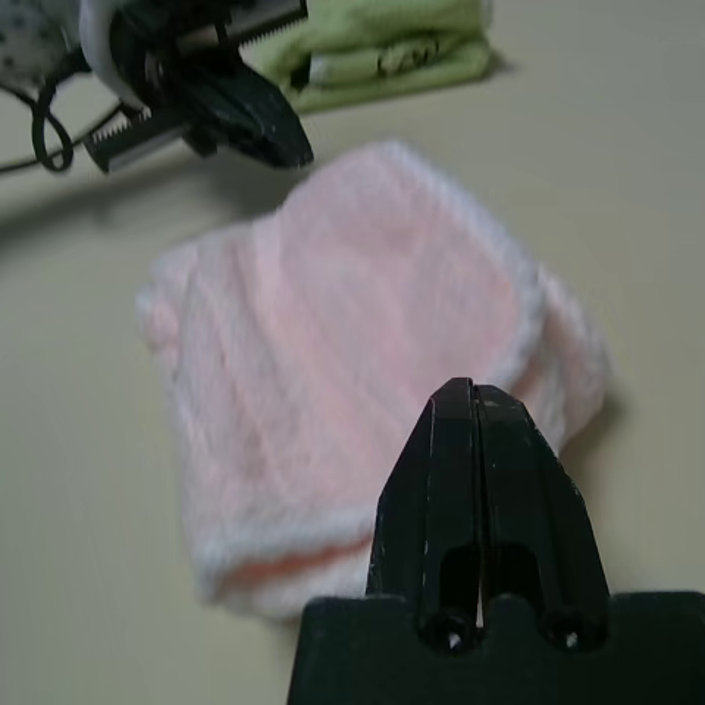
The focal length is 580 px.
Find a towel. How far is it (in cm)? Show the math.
Pixel: (304, 329)
Opposite edges: (181, 483), (515, 239)
Apparent size = sqrt((515 - 181)**2 + (483 - 239)**2) = 414 px
Real size ~ 11.7 cm
Distance = focal length * real size / apparent size = 580 * 11.7 / 414 = 16.4 cm
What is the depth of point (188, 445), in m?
0.149
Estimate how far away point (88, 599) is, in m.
0.170
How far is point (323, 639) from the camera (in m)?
0.062
